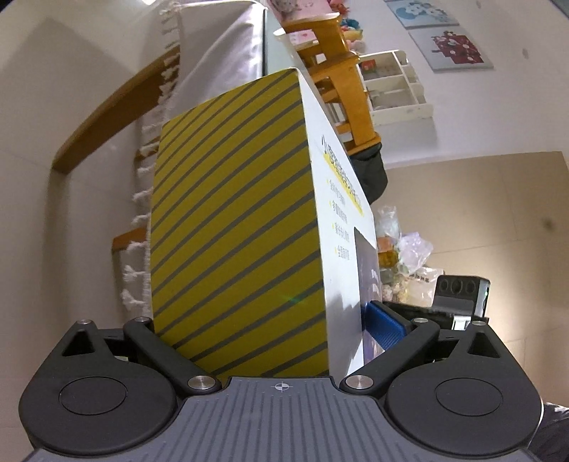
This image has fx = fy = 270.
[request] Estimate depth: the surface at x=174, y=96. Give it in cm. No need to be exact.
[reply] 28 cm
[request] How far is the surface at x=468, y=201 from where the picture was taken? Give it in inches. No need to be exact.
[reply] 47 in
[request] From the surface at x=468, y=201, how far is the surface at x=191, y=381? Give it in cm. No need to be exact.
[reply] 157 cm
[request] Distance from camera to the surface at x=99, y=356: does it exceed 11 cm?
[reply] nope
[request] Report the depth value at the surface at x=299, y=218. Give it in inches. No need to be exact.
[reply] 3 in
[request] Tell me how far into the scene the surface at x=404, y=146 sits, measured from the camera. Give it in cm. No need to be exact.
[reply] 144 cm
